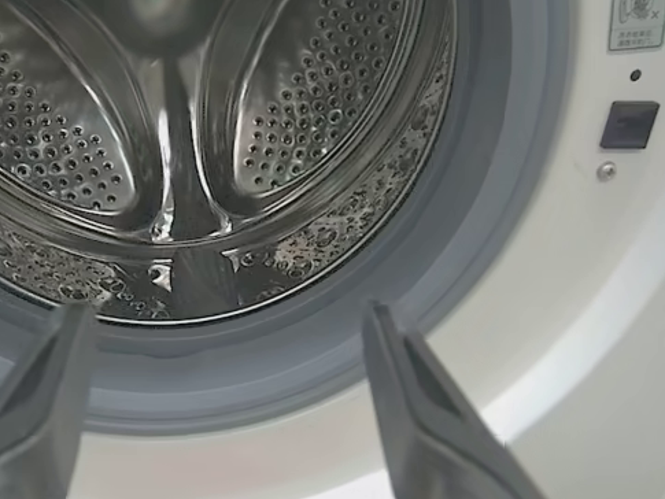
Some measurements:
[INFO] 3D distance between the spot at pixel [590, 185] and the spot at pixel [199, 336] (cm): 20
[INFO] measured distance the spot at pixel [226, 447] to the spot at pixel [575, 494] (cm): 19
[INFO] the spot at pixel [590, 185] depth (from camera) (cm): 31
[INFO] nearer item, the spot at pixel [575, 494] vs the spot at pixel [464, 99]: spot at pixel [464, 99]
